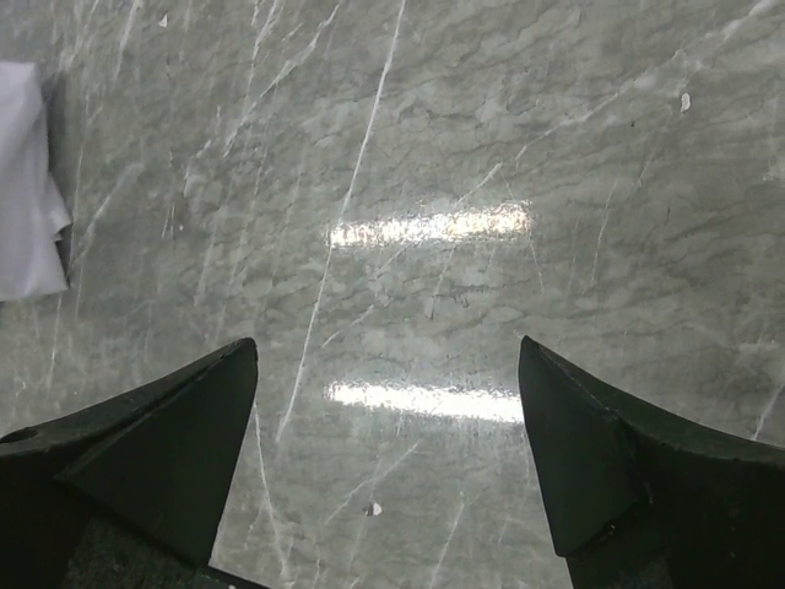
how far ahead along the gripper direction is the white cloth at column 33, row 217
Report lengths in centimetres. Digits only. 24.3
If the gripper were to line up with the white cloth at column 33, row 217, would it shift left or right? left
